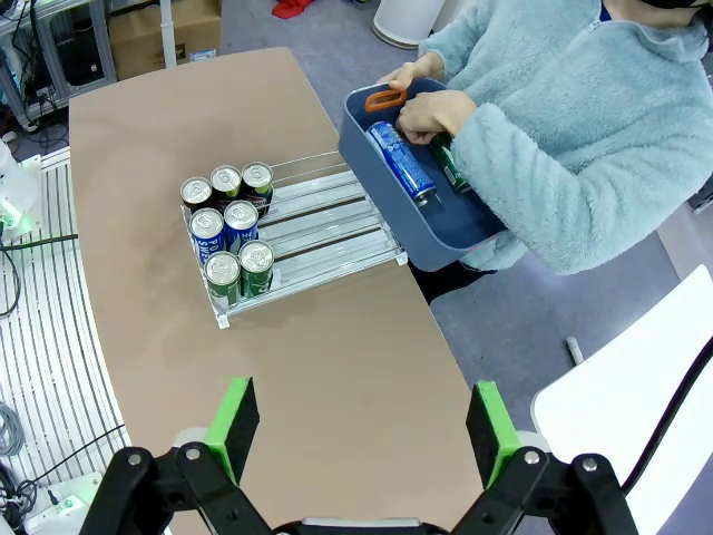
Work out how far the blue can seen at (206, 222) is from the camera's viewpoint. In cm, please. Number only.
56.9
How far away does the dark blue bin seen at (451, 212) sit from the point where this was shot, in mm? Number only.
672
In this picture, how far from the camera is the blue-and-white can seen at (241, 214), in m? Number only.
0.588
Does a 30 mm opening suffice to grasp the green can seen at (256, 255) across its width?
No.
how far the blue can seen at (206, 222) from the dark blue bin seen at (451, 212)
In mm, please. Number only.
403
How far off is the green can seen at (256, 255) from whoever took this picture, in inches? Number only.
22.5
